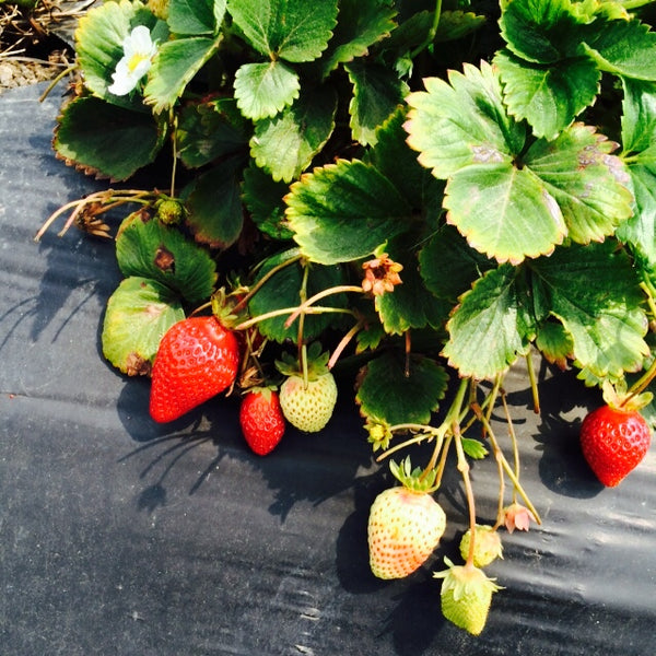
Question: What is the real-world size of the white strawberry flower located at (133, 60) at its longest? In cm, please.
Answer: 3.1

